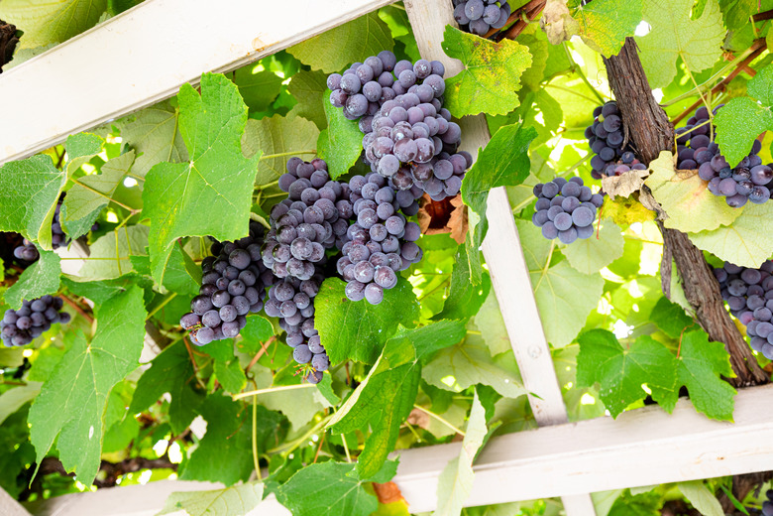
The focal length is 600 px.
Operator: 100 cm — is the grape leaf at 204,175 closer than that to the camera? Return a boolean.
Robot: true
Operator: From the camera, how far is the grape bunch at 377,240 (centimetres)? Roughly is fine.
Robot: 54 cm
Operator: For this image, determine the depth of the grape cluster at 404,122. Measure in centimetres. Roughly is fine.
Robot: 51 cm
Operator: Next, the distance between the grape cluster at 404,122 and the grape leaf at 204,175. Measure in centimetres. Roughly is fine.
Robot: 19 cm
